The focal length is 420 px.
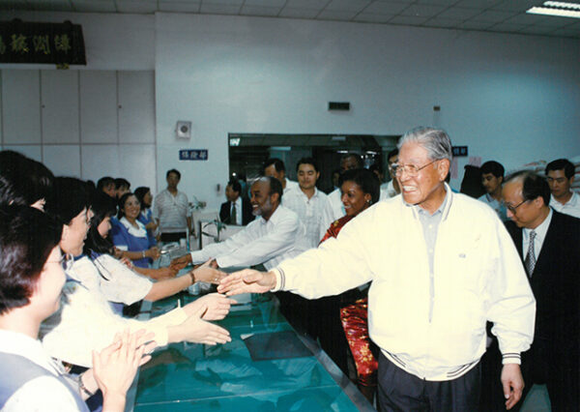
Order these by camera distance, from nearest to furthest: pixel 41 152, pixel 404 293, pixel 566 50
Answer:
pixel 404 293
pixel 41 152
pixel 566 50

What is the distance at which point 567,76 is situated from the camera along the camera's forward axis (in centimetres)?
820

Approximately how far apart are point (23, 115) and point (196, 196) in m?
3.05

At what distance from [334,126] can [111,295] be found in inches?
229

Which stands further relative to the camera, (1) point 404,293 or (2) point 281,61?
(2) point 281,61

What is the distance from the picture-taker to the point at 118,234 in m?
3.88

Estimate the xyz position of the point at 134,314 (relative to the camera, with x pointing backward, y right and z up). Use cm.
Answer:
(-242, -90, -63)

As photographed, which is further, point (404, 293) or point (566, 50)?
point (566, 50)

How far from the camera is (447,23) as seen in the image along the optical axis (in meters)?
7.35

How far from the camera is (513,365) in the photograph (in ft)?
5.19

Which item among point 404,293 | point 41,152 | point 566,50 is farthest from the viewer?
point 566,50

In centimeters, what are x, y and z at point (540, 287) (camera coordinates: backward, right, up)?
(-202, 121, -39)

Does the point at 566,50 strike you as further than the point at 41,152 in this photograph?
Yes

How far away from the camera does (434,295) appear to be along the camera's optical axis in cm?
150

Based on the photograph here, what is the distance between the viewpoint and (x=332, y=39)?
23.4 feet

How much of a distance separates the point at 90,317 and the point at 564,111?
9341 mm

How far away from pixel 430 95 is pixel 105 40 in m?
5.64

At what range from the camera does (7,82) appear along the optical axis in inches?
261

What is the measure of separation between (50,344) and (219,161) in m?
5.64

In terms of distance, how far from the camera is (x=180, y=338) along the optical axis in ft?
4.72

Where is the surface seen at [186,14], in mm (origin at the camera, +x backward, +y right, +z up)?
(-6629, -1648, 3044)

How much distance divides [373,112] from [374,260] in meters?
6.10

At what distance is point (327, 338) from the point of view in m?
2.58
